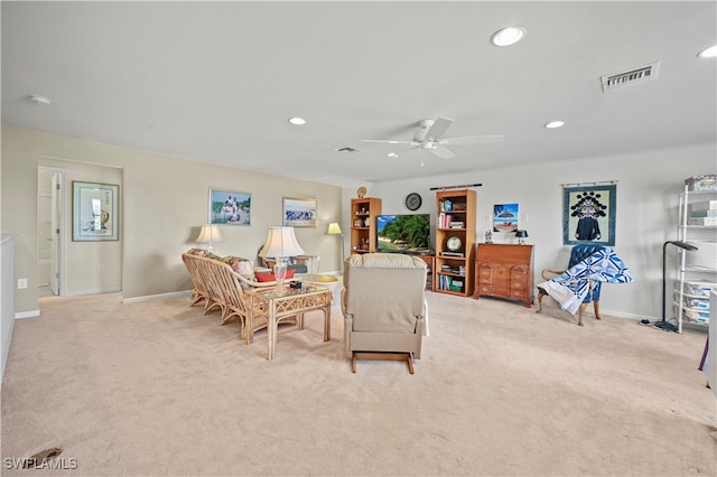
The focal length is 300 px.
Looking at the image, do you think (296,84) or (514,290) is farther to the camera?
(514,290)

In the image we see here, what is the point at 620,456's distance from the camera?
5.17 feet

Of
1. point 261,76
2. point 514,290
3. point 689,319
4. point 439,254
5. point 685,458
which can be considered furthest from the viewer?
point 439,254

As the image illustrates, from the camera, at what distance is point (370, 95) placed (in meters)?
2.51

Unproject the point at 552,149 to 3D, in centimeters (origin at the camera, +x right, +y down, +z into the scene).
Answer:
(261, -119, 405)

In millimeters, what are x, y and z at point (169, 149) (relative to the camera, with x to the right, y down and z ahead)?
(-2745, -1295, 4391)

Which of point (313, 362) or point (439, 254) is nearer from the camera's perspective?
point (313, 362)

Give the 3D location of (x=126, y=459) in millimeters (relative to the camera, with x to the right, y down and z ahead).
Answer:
(-1153, 1097, 1497)

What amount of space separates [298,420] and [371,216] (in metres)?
5.26

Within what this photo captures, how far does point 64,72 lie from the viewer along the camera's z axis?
221 centimetres

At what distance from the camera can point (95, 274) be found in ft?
17.0

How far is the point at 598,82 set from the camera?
2246 mm

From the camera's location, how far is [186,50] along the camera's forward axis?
1.92 metres

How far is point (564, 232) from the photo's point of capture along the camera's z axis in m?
4.70

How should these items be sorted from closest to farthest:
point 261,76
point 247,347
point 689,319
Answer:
point 261,76 → point 247,347 → point 689,319

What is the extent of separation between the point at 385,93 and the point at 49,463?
3.02 meters

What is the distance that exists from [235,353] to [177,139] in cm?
284

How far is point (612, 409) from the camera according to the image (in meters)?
1.99

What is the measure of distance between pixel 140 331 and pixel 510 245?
522cm

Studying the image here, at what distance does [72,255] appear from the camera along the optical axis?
4.92 meters

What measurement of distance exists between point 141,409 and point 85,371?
92 cm

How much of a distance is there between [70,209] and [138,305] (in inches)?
84.4

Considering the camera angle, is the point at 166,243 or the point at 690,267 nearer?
the point at 690,267
